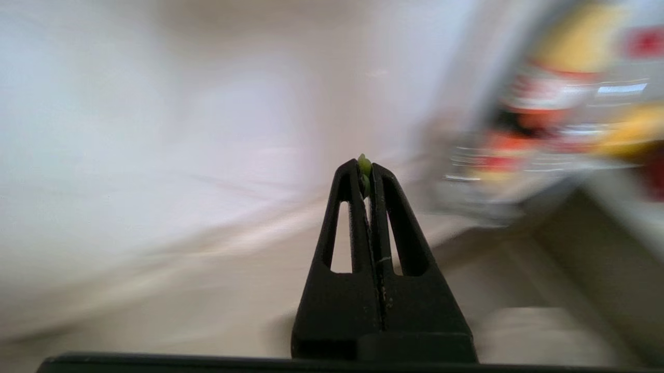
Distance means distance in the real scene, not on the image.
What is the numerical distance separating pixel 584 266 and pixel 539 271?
0.077m

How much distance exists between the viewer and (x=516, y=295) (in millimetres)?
638

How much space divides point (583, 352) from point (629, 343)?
0.279ft

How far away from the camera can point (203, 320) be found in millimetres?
384

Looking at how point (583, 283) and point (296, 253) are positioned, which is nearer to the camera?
point (296, 253)

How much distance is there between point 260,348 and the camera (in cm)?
37.1

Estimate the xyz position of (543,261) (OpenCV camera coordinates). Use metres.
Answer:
(0.426, 0.154, 0.675)

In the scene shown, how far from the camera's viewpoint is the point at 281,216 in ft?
1.371

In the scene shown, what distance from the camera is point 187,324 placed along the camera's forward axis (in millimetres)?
380

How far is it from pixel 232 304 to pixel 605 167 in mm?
572

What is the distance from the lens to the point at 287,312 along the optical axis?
39.3 cm

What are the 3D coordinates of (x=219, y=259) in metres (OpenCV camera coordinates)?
(-0.137, 0.088, 0.401)

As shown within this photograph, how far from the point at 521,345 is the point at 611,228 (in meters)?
0.247

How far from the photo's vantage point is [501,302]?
2.069ft

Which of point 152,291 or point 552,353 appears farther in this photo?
point 552,353

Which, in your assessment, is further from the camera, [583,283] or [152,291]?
[583,283]

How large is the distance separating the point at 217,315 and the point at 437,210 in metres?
0.305

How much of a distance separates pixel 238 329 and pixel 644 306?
63.1 centimetres

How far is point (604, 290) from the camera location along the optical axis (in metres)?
0.587

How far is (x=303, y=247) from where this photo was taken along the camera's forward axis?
1.430ft

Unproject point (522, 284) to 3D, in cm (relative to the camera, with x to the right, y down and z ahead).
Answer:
(36.9, 19.2, 65.1)
